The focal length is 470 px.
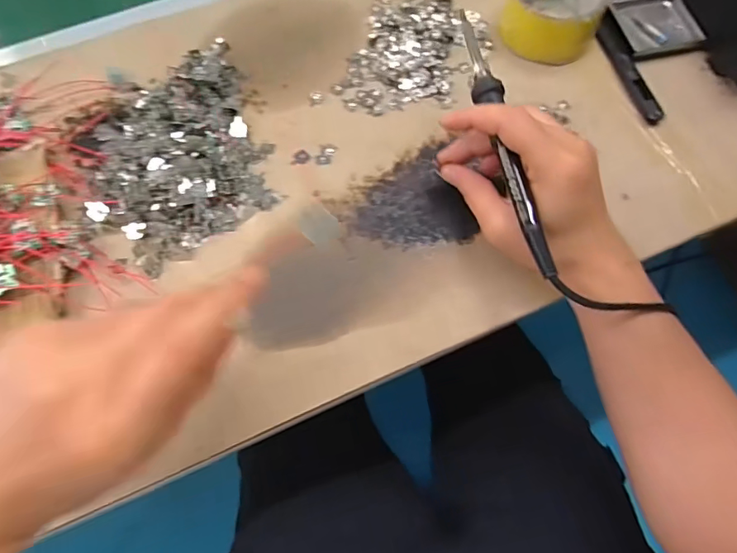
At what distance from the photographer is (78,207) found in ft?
1.298

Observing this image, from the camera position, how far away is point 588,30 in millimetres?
393

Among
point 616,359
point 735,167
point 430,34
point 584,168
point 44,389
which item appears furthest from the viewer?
point 430,34

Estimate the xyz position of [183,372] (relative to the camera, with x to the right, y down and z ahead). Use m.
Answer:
(-0.078, 0.039, 0.206)

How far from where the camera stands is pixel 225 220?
379 mm

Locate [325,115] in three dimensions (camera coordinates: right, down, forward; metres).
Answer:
(-0.039, -0.145, 0.415)

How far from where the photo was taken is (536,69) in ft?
1.376

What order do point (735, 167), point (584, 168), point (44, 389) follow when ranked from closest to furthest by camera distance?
1. point (44, 389)
2. point (584, 168)
3. point (735, 167)

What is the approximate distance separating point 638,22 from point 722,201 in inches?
7.49

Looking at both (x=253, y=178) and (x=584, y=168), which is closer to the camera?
(x=584, y=168)

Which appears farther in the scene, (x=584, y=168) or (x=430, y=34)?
(x=430, y=34)

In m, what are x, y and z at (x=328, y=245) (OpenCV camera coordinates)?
(-0.031, -0.026, 0.375)

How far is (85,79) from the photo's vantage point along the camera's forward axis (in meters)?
0.436

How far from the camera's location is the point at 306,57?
0.439 m

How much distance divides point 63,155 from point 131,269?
0.134 meters

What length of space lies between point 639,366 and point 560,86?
250 millimetres

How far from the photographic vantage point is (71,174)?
1.336 ft

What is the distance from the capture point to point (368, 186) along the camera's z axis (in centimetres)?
38.8

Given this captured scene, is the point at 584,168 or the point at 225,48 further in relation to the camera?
the point at 225,48

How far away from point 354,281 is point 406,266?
0.041m

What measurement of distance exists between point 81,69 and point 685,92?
1.804 ft

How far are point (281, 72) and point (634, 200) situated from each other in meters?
0.332

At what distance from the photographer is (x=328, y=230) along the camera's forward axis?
0.377 m
